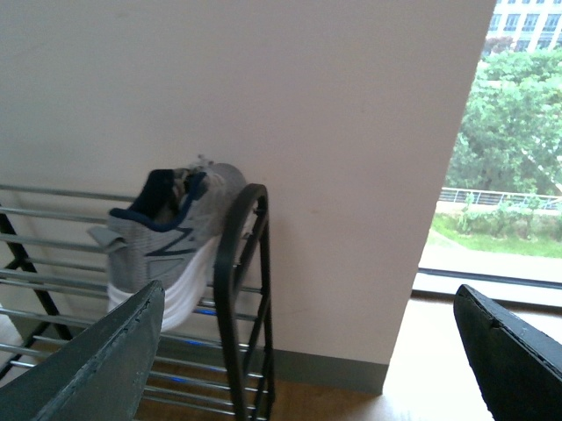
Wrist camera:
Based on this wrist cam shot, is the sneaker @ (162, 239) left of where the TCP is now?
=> Yep.
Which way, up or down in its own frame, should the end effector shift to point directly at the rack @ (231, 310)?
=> Down.
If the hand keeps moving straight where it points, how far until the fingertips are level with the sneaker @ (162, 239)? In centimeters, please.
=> Roughly 18.9 centimeters.
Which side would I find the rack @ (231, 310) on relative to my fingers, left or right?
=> Left.
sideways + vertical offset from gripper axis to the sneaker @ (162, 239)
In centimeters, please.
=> Left: 11.7 centimeters; down: 11.0 centimeters.
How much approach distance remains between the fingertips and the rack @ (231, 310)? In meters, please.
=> Roughly 0.152 meters.
